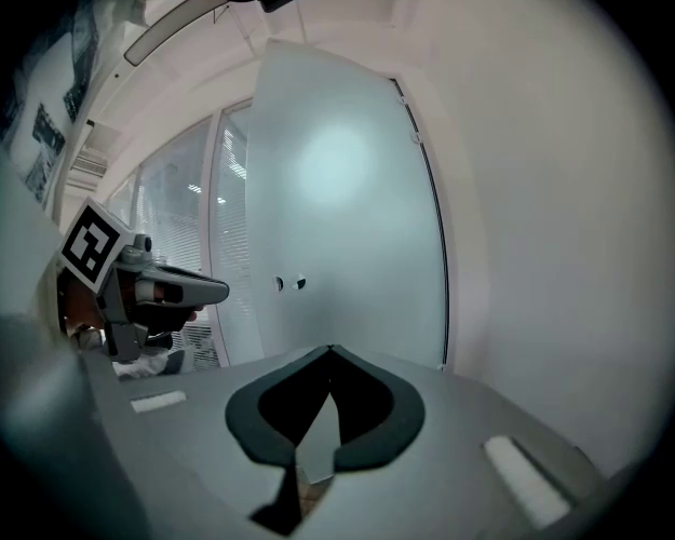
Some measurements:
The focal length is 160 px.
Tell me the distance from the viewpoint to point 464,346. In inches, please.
Close to 27.4in.
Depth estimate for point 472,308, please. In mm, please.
I'd say 686mm.
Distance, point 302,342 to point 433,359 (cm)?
They're about 73.4cm apart.
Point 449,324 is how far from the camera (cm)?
Depth: 71.0cm.
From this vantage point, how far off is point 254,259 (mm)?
Approximately 375mm.
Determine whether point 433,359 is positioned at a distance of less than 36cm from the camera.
no
